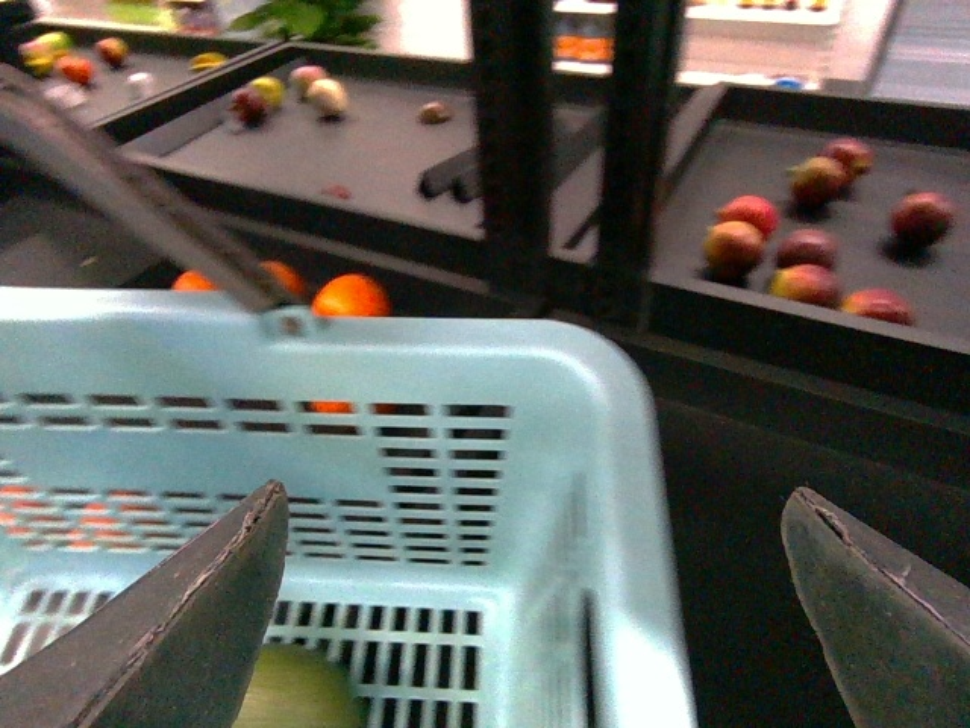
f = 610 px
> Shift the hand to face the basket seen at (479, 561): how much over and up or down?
Left by 1.1 cm, down by 18.8 cm
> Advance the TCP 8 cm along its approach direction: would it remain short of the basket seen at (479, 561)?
Yes
